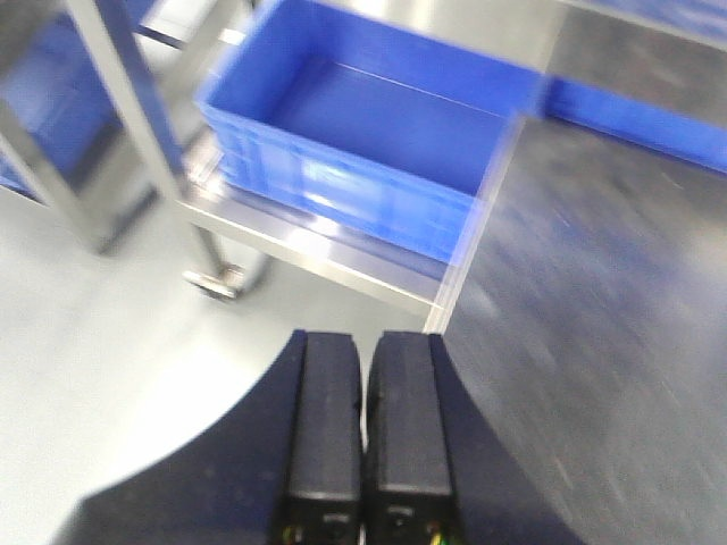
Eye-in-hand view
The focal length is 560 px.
How far does the camera sit from the surface at (698, 269)?
a: 372 millimetres
b: 531 millimetres
c: 757 millimetres
Answer: a
How far into the scene is the surface at (560, 327), counting from the camera?
a: 347 millimetres
b: 619 millimetres
Answer: a
Depth-wise, the surface at (163, 219) or the surface at (446, 402): which comes first?
a: the surface at (163, 219)
b: the surface at (446, 402)
Answer: b
Is the camera more than 50 millimetres away from the surface at (334, 512)?
a: Yes
b: No
Answer: a
Is the distance from the camera to the surface at (451, 81) greater than the distance to the surface at (534, 300)?
a: No
b: Yes
Answer: b
